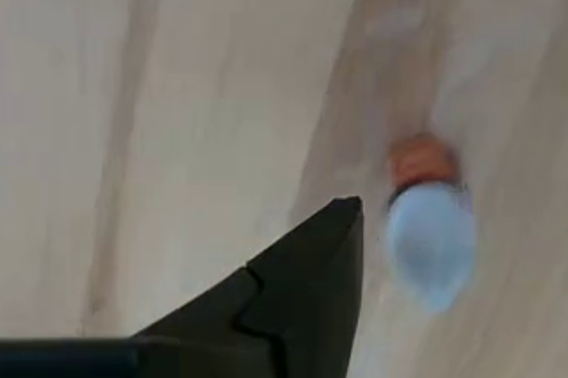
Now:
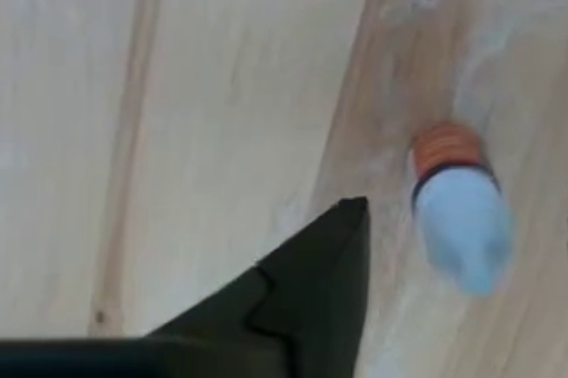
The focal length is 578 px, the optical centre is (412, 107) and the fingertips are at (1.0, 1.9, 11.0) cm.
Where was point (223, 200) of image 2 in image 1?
[211, 202]
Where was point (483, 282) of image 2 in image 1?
[447, 292]
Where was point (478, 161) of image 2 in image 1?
[450, 175]
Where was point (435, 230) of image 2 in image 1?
[404, 242]
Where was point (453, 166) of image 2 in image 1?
[425, 181]
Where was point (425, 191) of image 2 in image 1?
[397, 204]
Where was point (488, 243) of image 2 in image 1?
[453, 256]
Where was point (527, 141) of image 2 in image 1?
[498, 156]
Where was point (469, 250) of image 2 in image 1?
[435, 262]
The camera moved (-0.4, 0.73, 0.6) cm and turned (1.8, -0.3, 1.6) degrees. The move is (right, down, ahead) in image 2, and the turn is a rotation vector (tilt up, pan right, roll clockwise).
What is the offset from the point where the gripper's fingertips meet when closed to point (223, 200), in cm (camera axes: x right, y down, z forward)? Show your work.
Same point in image 1: (211, 202)
Lens distortion: small
With the camera's turn undone = (211, 202) rotated by (-1.8, 0.3, -1.6) degrees = (216, 226)
Shift in y = 226 - 200 = 26 px
Pixels from centre = 226 - 107 = 119 px
Depth = (focal length * move down - pixels from centre * move ahead) / shift = (578 * 0.73 - 119 * 0.6) / 26 = (421.94 - 71.4) / 26 = 350.54 / 26 = 13.5 cm
Right of the camera = (x - centre x) * depth / focal length = (223 - 412) * 13.5 / 578 = -4.4 cm
Down from the camera = (y - centre y) * depth / focal length = (200 - 107) * 13.5 / 578 = 2.2 cm
Offset = (right, down, depth) - fingertips = (-4.4, 2.2, 13.5) - (1.0, 1.9, 11.0) = (-5.4, 0.3, 2.5) cm
If I closed now, would that point be between the fingertips? no
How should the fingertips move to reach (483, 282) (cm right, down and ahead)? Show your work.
Same point in image 1: (447, 292)
Lens distortion: small
With the camera's turn undone = (447, 292) rotated by (-1.8, 0.3, -1.6) degrees = (456, 311)
Shift in y = 311 - 282 = 29 px
Pixels from centre = 311 - 107 = 204 px
Depth = (focal length * move down - pixels from centre * move ahead) / shift = (578 * 0.73 - 204 * 0.6) / 29 = (421.94 - 122.4) / 29 = 299.54 / 29 = 10.3 cm
Right of the camera = (x - centre x) * depth / focal length = (483 - 412) * 10.3 / 578 = 1.3 cm
Down from the camera = (y - centre y) * depth / focal length = (282 - 107) * 10.3 / 578 = 3.1 cm
Offset = (right, down, depth) - fingertips = (1.3, 3.1, 10.3) - (1.0, 1.9, 11.0) = (0.3, 1.2, -0.7) cm
If I closed now, would that point be between the fingertips? yes
